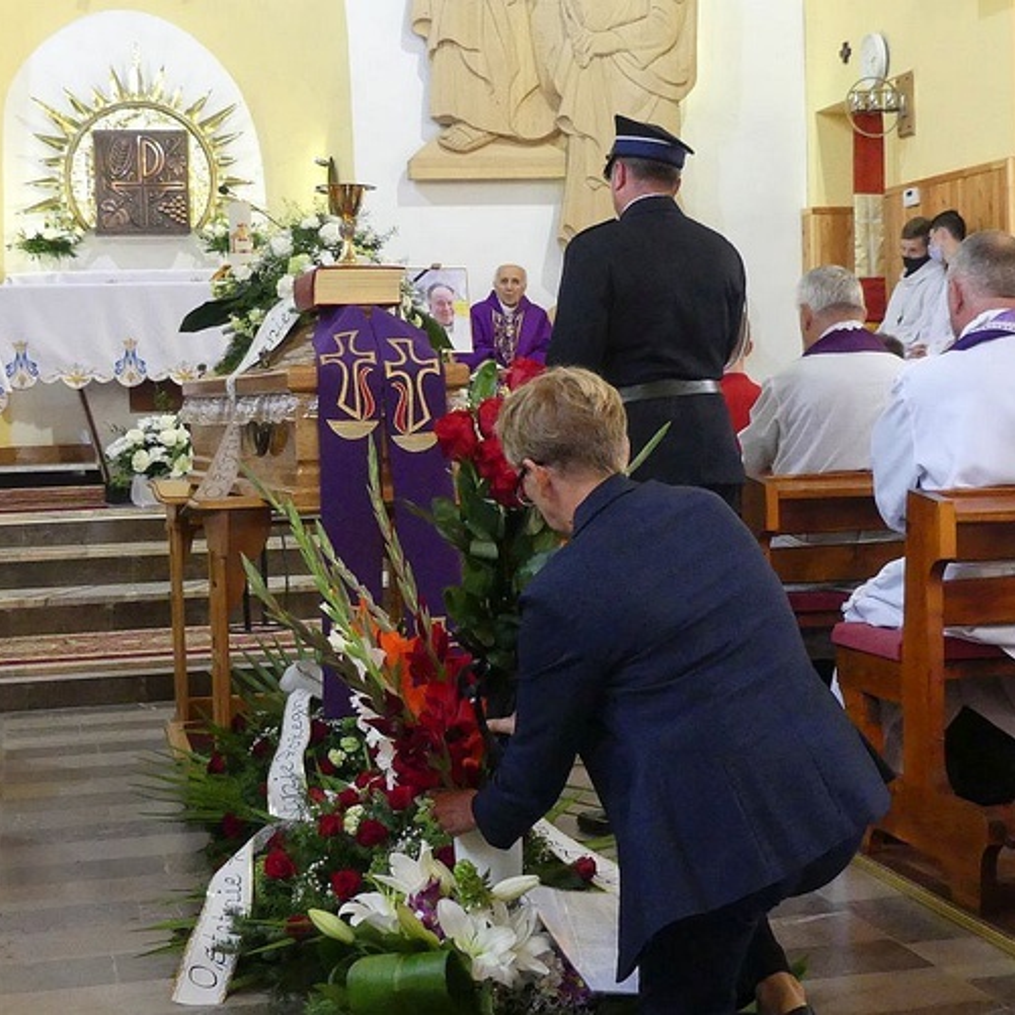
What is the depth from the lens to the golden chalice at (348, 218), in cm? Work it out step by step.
Edges: (355, 182), (338, 262)
True span parallel to the image plane ≈ 27.0 cm
Span in the image = sqrt((355 - 338)^2 + (262 - 182)^2) = 82 px
Focal length ≈ 1780 px
Depth = focal length * true span / span in the image = 1780 * 27.0 / 82 = 586.1 cm
